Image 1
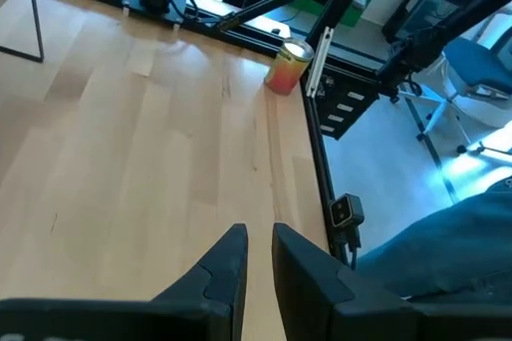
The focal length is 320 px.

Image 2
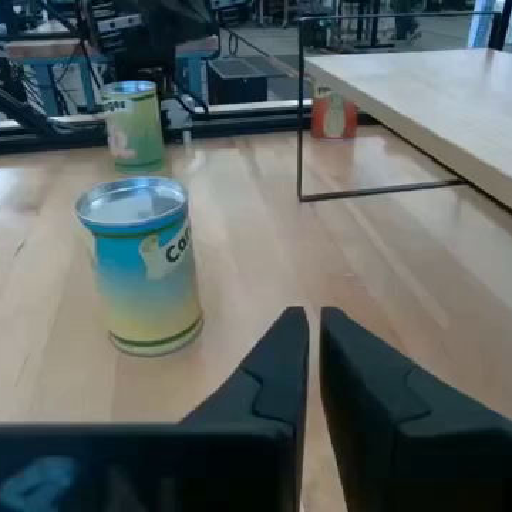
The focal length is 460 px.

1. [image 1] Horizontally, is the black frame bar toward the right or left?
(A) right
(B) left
(B)
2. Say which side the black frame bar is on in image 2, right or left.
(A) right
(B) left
(A)
